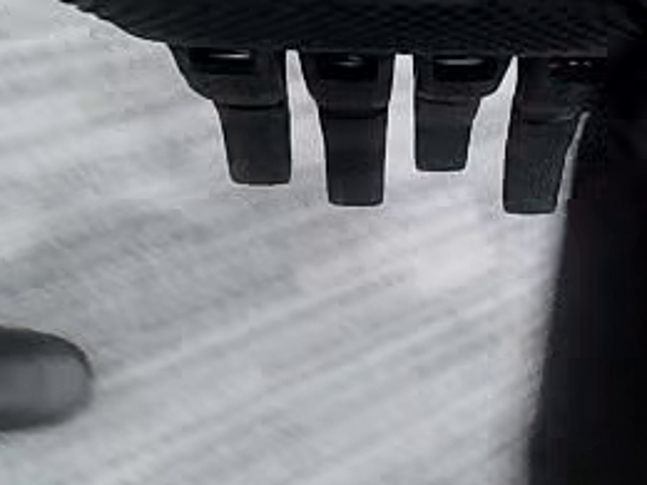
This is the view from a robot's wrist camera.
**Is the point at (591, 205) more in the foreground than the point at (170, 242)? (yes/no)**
Yes

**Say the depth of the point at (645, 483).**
75 millimetres

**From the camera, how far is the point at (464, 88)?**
123 millimetres

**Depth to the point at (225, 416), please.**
634 millimetres

